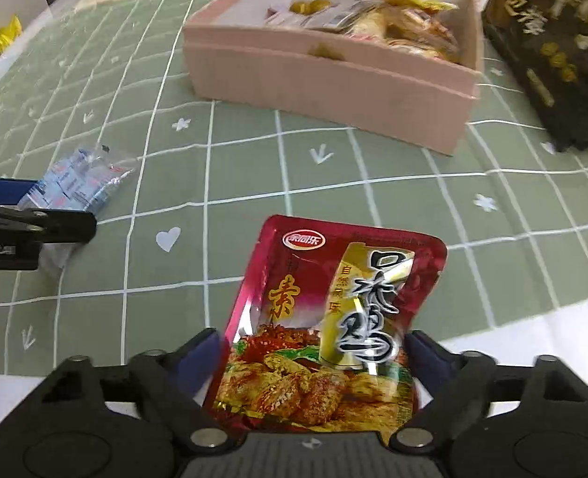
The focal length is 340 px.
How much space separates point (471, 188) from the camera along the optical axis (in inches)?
7.71

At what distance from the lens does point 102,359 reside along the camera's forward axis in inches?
6.09

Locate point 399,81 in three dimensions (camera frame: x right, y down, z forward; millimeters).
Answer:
(60, -92, 180)

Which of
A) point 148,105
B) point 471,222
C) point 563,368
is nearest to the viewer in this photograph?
point 563,368

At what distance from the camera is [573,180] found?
0.197 meters

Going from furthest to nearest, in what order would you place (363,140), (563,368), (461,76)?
1. (363,140)
2. (461,76)
3. (563,368)

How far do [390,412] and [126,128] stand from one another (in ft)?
0.853

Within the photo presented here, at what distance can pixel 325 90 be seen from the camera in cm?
20.7

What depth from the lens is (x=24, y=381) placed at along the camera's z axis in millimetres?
147

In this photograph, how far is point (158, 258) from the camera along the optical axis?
18.3cm

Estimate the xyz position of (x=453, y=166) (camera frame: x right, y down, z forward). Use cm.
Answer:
(10.2, -4.8, 20.5)

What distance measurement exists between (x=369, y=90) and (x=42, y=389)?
0.211 metres

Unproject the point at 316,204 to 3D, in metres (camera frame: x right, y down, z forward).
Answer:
(0.013, -0.020, 0.195)

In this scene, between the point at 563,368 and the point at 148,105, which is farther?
the point at 148,105

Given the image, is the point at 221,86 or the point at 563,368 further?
the point at 221,86

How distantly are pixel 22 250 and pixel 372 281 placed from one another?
15.2 cm

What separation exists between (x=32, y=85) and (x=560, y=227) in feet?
1.837

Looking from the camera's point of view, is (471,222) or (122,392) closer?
(122,392)

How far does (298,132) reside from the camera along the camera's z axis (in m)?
0.225

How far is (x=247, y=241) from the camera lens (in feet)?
0.610

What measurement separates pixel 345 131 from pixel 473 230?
105 millimetres

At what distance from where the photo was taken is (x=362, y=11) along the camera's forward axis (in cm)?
24.8

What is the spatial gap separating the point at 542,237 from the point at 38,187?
0.343 m
